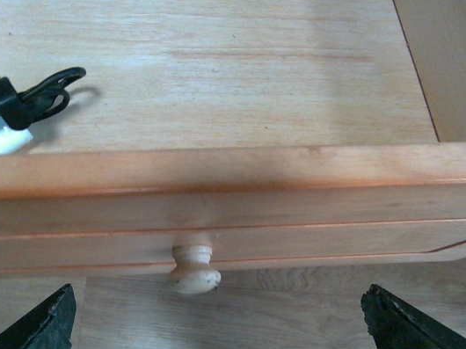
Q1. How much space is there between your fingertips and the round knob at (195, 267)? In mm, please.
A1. 55 mm

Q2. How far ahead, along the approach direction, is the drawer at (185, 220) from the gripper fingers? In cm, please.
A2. 3.2 cm

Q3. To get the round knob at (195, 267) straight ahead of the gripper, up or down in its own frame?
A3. down

